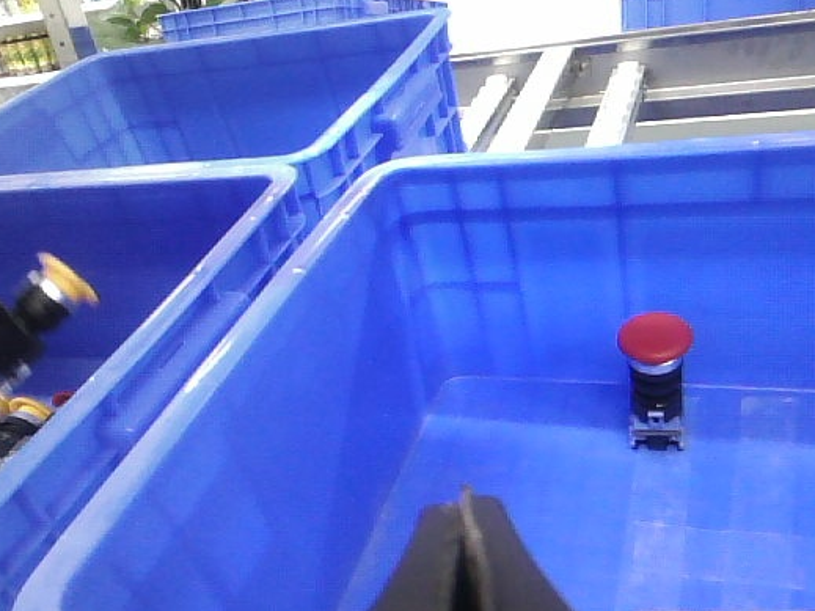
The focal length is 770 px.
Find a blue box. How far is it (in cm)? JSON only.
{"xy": [209, 21], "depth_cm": 154.5}
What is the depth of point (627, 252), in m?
0.442
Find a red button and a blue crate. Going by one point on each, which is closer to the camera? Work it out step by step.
Red button: pixel (652, 338), depth ≈ 41.8 cm
Blue crate: pixel (178, 247), depth ≈ 54.1 cm
Compare the depths: 41.8 < 54.1
Answer: red button
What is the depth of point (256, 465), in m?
0.337
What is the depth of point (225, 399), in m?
0.318
